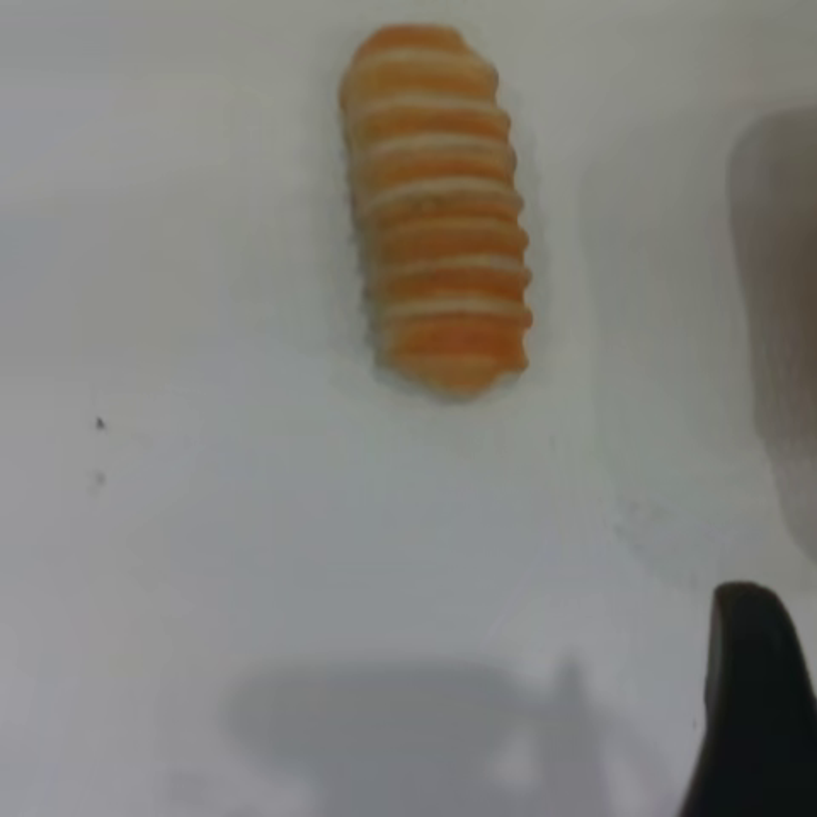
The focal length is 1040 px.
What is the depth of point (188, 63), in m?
0.40
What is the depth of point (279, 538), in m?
0.35
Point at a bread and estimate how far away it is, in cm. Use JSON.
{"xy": [439, 208], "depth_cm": 34.0}
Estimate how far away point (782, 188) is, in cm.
42.8
